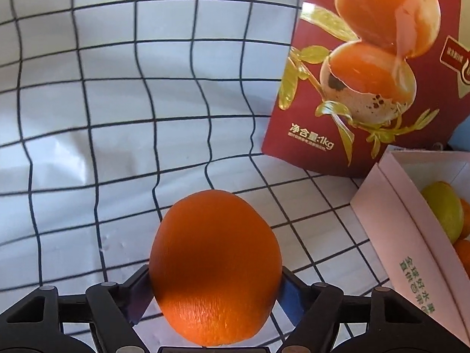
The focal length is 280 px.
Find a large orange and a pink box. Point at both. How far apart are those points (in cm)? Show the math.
Large orange: pixel (215, 261), depth: about 10.8 cm
Pink box: pixel (423, 268), depth: about 15.5 cm
Difference across the image: about 15.1 cm
Depth difference = 15.5 - 10.8 = 4.7 cm
Straight-line distance = sqrt(difference across the image^2 + depth difference^2) = sqrt(15.1^2 + 4.7^2) = 15.8 cm
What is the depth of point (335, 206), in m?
0.233
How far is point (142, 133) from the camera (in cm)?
19.1
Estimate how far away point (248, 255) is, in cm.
11.0
